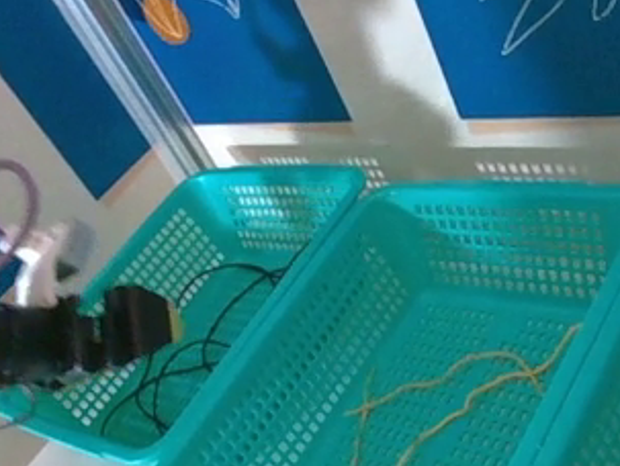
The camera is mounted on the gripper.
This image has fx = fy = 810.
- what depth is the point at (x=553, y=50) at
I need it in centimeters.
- 61 cm
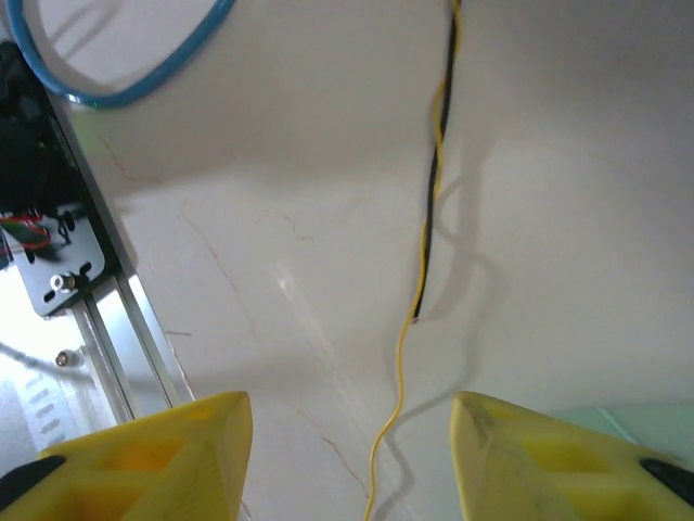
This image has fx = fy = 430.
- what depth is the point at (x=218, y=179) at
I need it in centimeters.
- 25 cm
